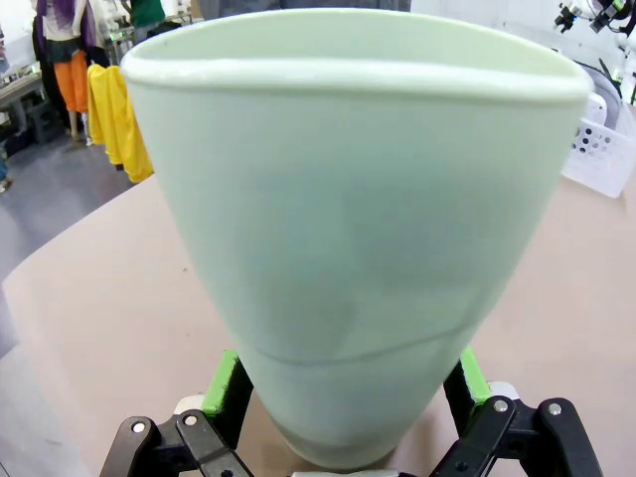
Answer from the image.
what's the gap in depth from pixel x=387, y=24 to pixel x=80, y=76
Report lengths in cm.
213.7
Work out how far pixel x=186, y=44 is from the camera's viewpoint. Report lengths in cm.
7.3
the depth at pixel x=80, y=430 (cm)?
14.7
